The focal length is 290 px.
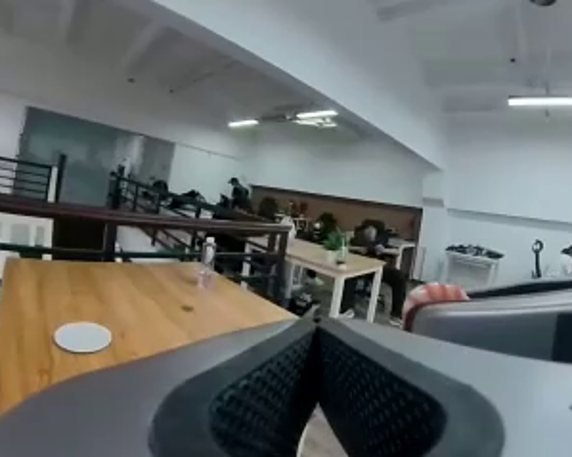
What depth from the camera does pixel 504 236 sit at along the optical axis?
391.0 centimetres

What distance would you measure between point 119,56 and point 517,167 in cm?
743.4

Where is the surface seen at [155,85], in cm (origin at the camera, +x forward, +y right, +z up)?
(572.5, -297.1, 308.3)

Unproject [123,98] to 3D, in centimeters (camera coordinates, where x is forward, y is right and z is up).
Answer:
(540.3, -352.2, 262.9)

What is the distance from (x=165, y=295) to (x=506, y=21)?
3735 millimetres

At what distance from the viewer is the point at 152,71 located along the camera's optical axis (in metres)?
5.189

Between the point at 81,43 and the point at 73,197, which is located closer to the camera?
the point at 81,43

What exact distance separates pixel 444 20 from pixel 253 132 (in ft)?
18.008

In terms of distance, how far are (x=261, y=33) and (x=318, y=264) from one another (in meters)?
1.776

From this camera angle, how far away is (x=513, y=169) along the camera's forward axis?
3.710 meters

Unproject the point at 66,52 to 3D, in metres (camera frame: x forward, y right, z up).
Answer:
(4.321, -4.393, 3.189)

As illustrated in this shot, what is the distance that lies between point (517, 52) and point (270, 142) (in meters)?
5.466

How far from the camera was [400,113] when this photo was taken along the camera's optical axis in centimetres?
312.3

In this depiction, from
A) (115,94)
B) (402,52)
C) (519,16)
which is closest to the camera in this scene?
(519,16)

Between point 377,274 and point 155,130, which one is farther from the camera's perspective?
point 155,130

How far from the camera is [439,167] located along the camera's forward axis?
4.258m

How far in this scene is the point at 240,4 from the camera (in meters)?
1.532

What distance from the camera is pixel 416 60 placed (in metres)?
3.196

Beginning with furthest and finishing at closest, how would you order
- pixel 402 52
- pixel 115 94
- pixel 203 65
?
pixel 115 94, pixel 203 65, pixel 402 52

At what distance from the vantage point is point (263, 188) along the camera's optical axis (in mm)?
7036

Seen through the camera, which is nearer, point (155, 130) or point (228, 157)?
point (155, 130)

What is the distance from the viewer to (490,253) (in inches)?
153.39

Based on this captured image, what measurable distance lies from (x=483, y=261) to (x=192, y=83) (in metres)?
6.308
